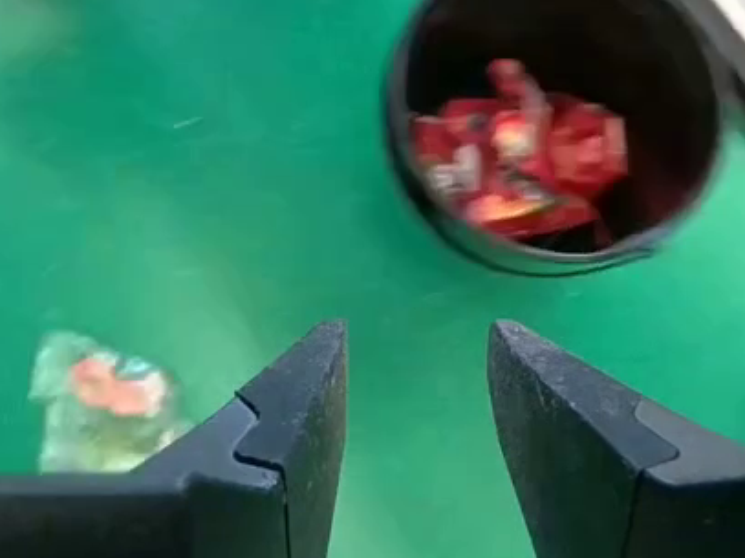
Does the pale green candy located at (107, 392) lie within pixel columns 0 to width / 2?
Yes

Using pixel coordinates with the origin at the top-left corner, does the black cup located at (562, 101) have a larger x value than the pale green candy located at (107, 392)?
Yes

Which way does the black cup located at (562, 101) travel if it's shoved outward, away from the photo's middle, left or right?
Right

